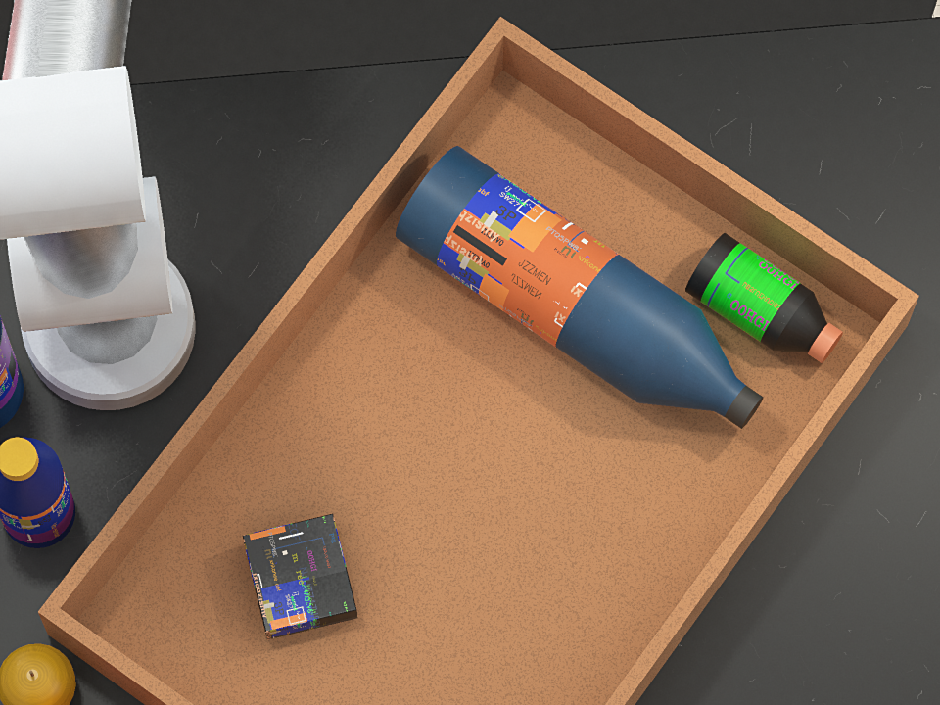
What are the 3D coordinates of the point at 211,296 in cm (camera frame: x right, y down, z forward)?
(-20.6, -4.5, 293.2)

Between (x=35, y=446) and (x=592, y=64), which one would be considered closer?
(x=35, y=446)

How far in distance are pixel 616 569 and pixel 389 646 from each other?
0.613 ft

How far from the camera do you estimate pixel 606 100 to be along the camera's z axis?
2.90m

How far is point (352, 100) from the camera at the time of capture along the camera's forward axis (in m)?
2.98

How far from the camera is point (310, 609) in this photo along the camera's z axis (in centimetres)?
282.4

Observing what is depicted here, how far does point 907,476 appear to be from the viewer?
289.1cm

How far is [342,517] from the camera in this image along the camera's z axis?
2.87 m

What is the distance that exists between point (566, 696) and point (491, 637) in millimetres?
74

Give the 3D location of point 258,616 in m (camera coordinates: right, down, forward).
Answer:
(-0.163, 0.204, 2.850)

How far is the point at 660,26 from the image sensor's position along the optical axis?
3328 mm

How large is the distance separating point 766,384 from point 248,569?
0.43 meters

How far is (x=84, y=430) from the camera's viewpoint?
2897mm

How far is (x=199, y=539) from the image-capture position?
2868 mm

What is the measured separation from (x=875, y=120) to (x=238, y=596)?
25.44 inches

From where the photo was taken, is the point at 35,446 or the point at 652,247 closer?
the point at 35,446

